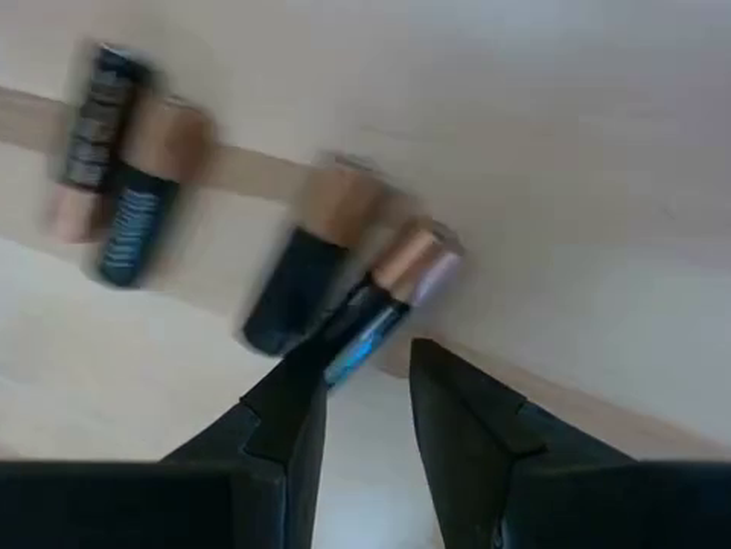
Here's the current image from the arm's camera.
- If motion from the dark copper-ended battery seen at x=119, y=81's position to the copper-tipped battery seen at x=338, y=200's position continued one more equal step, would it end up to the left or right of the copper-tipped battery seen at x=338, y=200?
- Right
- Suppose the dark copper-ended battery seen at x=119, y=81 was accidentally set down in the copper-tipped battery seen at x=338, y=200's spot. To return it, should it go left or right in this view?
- Left
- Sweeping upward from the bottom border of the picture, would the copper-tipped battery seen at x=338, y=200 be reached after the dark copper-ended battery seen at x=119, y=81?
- No
